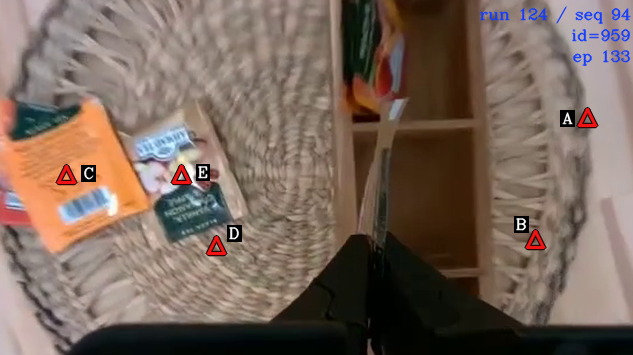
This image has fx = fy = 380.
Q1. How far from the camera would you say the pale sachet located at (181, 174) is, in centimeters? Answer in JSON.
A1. {"estimate_cm": 23.4}

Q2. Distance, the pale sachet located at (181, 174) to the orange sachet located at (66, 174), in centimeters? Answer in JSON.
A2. {"estimate_cm": 6.6}

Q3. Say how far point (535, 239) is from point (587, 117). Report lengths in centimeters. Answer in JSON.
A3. {"estimate_cm": 9.0}

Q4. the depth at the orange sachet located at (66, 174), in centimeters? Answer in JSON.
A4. {"estimate_cm": 23.0}

